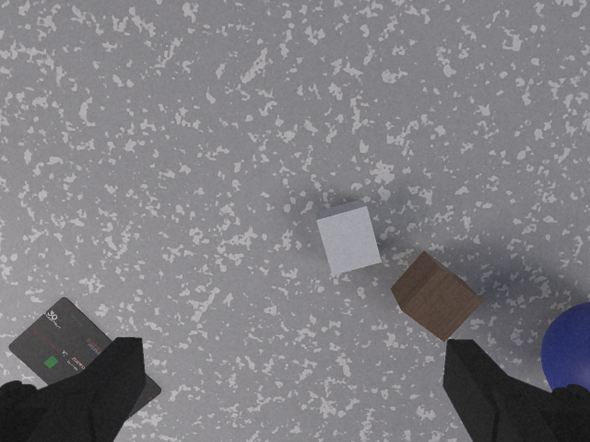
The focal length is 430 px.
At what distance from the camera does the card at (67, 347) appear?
approx. 10.6 inches
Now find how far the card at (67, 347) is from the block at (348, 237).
approx. 7.4 inches
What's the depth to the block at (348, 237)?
approx. 9.0 inches
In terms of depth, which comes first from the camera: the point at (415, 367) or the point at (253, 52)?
the point at (253, 52)
